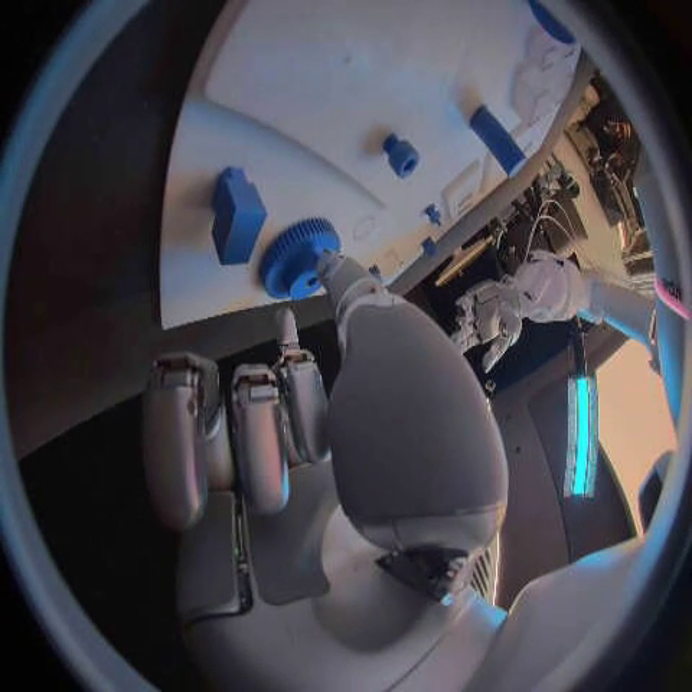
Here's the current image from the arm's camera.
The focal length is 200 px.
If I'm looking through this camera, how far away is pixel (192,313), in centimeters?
10.9
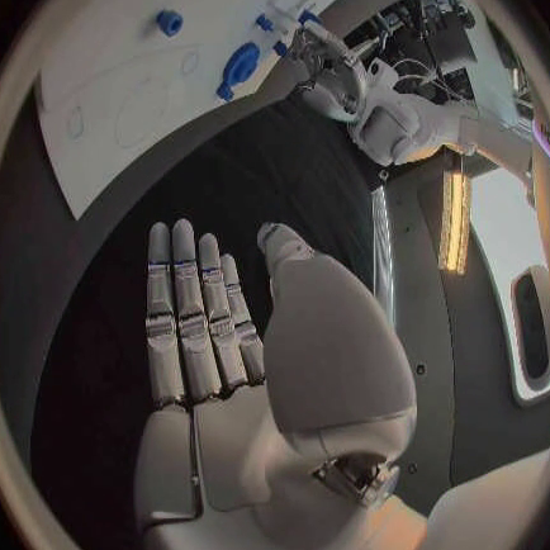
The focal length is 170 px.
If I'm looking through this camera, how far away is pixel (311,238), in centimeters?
76.4
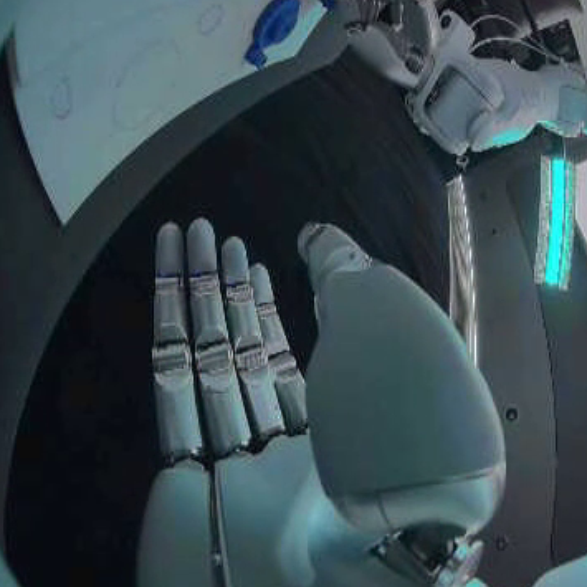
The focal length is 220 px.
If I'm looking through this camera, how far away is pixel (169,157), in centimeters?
25.4
